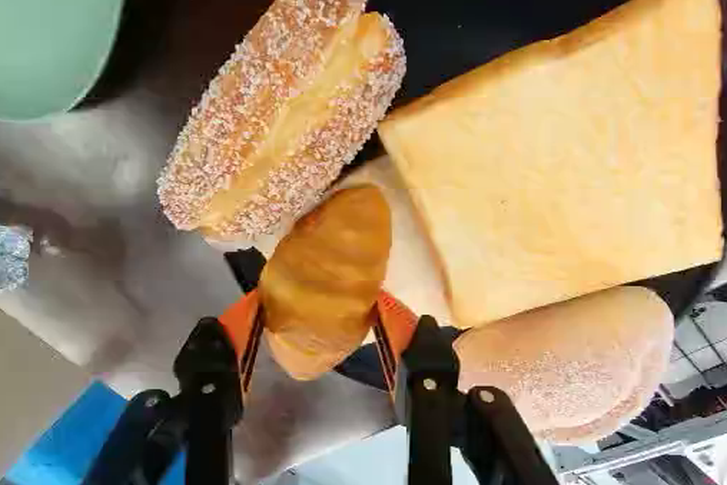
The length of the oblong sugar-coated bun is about 11.4 cm.
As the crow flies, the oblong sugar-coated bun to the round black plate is 8.7 cm.
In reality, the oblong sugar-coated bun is 5.8 cm wide.
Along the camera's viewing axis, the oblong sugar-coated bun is 12.1 cm out.
